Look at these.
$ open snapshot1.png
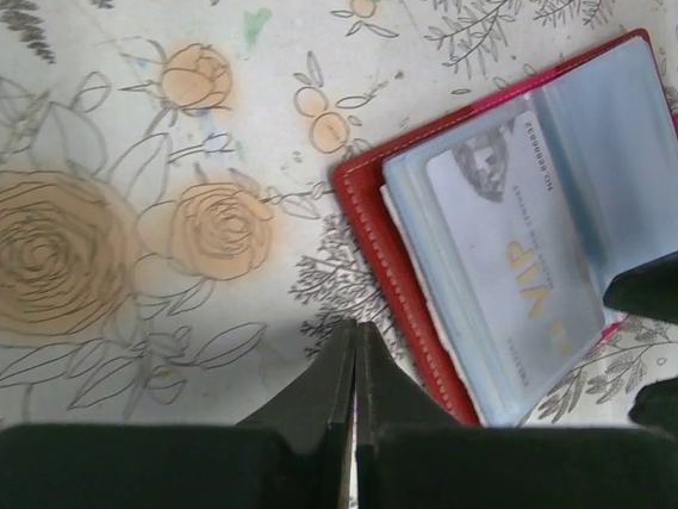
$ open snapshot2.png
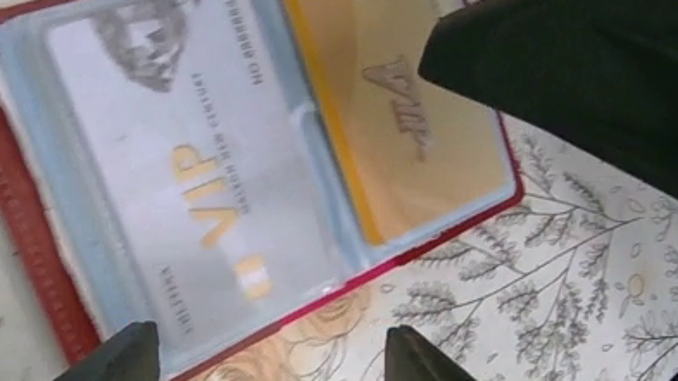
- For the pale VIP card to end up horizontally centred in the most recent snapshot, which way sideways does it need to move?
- Right
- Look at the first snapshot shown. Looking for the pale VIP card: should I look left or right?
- Right
